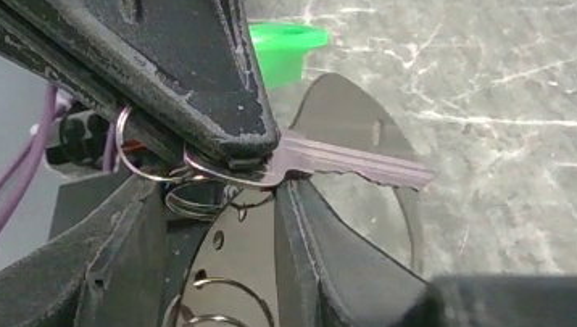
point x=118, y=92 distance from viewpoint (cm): 13.4
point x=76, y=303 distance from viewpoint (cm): 7.8
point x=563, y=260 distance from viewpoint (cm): 36.7
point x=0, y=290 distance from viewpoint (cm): 8.4
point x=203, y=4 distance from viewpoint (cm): 14.3
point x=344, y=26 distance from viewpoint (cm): 51.7
